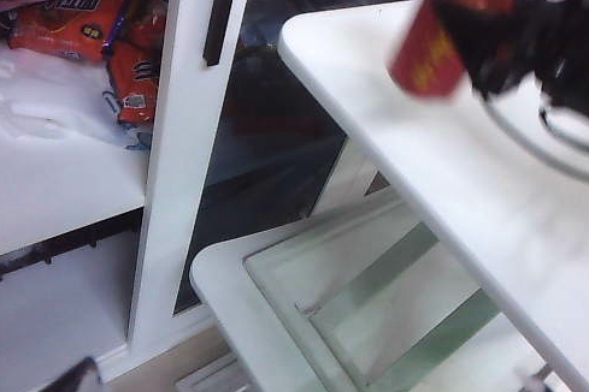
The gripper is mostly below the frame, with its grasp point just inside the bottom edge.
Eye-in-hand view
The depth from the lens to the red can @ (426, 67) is 16.1 inches.
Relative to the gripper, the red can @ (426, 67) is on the right.
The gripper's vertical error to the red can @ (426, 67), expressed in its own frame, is 2.1 inches down.
